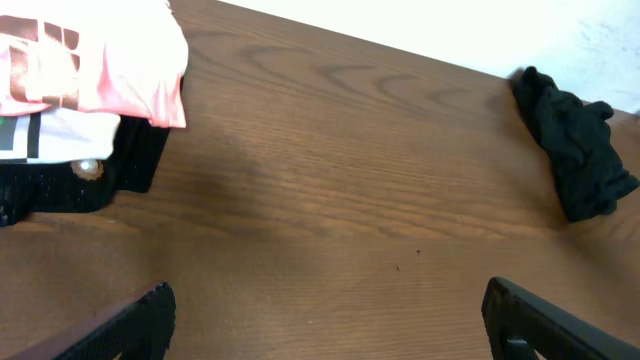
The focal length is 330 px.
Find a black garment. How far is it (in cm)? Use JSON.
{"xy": [567, 126], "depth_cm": 59.2}
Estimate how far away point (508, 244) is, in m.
0.441
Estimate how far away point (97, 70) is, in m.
0.228
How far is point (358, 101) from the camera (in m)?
0.468
